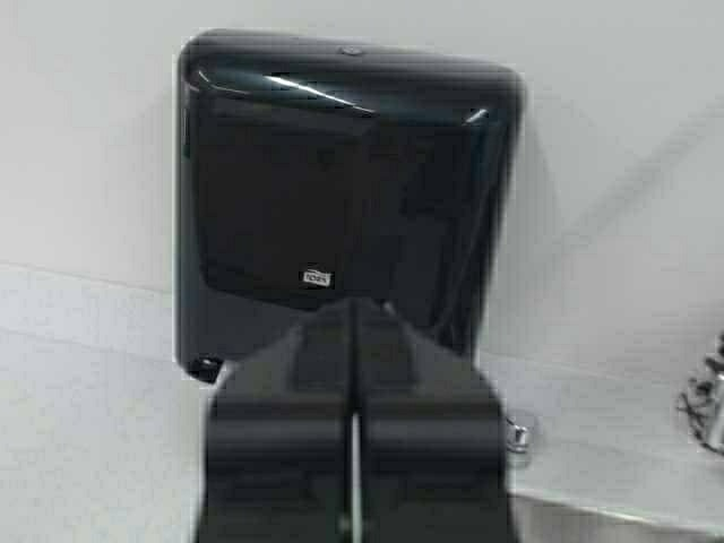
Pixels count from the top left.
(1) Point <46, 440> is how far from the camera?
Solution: Estimated at 0.768 m.
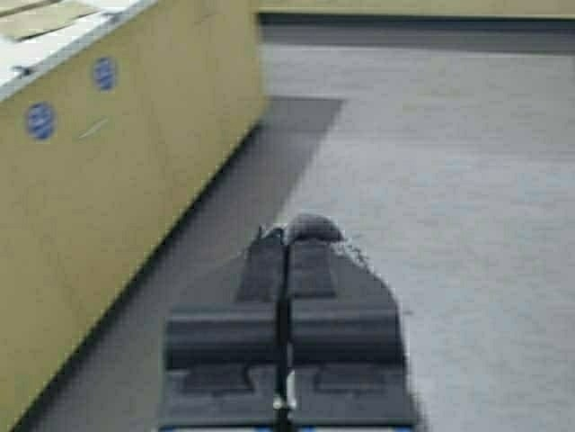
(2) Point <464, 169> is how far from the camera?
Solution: Estimated at 2.245 m.
